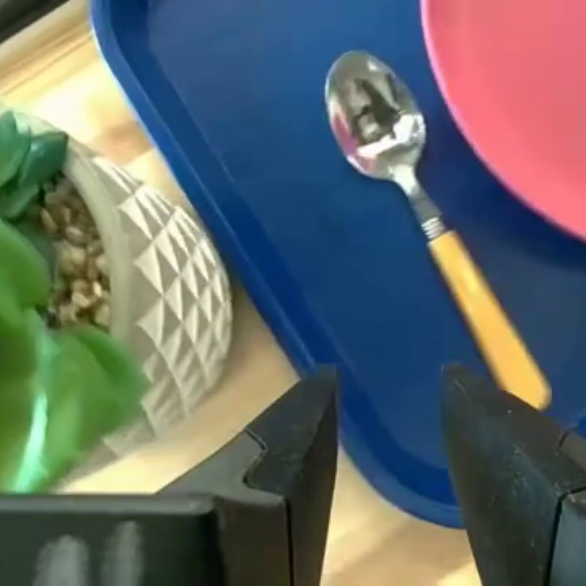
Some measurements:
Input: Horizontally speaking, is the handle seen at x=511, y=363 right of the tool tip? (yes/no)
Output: yes
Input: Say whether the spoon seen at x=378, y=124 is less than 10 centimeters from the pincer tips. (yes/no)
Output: no
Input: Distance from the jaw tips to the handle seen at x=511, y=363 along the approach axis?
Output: approximately 13 centimeters
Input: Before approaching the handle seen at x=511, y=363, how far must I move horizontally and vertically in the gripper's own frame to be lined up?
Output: right: 7 centimeters, then down: 6 centimeters
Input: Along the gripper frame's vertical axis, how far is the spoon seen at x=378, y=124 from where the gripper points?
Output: up: 5 centimeters
